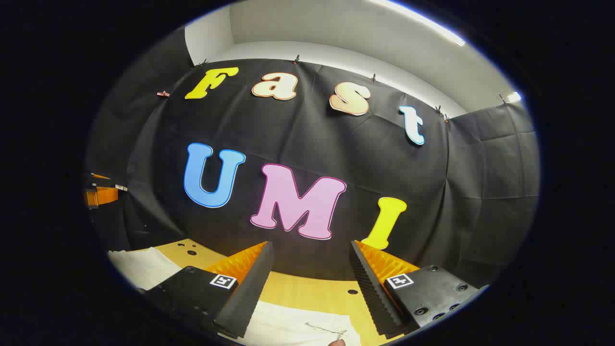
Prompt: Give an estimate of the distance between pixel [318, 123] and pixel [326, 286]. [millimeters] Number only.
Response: 852

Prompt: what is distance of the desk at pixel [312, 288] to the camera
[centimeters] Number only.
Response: 53.6

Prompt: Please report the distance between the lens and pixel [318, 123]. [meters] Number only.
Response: 0.590

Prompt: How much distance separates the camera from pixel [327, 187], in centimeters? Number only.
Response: 57.4

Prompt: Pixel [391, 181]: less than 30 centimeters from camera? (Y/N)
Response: N

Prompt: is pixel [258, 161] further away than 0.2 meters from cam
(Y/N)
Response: Y

